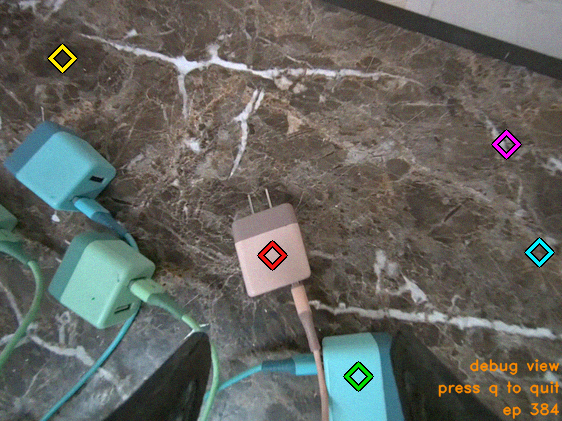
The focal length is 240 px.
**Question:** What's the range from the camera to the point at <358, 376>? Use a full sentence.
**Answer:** In this image, the depth of the point at <358, 376> is roughly 5.1 in.

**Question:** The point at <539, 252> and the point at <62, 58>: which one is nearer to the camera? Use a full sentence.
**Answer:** Of the point at <539, 252> and the point at <62, 58>, the camera is closer to the point at <539, 252>.

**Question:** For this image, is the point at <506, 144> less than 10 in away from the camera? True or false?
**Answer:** true

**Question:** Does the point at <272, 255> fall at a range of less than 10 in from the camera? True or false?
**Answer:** true

